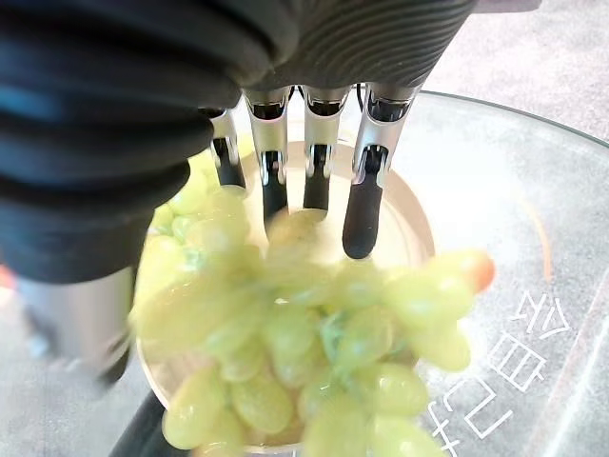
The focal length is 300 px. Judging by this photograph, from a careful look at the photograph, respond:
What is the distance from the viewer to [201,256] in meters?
0.106

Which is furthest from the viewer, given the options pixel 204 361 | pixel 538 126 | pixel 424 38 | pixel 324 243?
pixel 538 126

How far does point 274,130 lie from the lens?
109mm

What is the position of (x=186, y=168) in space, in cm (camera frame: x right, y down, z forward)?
(-2.1, -1.5, 6.2)

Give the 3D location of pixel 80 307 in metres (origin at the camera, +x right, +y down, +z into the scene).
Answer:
(-0.043, 0.013, 0.063)

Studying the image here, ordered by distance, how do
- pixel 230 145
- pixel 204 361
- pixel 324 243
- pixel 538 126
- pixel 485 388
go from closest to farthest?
pixel 204 361
pixel 324 243
pixel 230 145
pixel 485 388
pixel 538 126

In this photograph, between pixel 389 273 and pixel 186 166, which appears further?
pixel 389 273

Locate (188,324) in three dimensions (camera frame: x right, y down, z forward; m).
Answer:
(-0.030, 0.024, 0.090)

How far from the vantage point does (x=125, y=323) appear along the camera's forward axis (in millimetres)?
71

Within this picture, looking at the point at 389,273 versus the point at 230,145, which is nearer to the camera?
the point at 389,273

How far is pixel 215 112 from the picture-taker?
0.138 metres

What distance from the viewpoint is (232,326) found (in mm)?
90

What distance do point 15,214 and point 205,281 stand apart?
0.058 metres

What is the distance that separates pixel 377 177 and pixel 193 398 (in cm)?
9.0

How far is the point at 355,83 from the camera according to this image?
0.075 metres

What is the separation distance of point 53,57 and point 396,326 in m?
0.105

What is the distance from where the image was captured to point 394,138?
105 millimetres

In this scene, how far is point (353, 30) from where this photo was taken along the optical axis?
0.190 ft

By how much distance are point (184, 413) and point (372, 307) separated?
0.065 meters

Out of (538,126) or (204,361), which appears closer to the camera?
(204,361)

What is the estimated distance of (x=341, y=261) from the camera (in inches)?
4.09

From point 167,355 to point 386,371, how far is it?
2.64 inches

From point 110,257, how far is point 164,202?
0.015 meters
